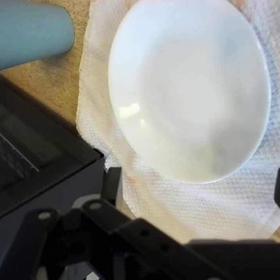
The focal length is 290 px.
Q: What's the depth to the plate at pixel (191, 85) in m? Answer in JSON.
A: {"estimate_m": 0.268}
Q: What's the depth to the point at (199, 174) in m? Answer in JSON.
A: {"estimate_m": 0.287}
Q: What's the depth to the point at (203, 82) in m? Answer in JSON.
A: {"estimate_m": 0.258}
Q: What's the depth to the point at (66, 26) in m? Answer in JSON.
A: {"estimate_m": 0.348}
Q: What's the depth to the point at (261, 235) in m? Answer in JSON.
A: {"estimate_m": 0.269}
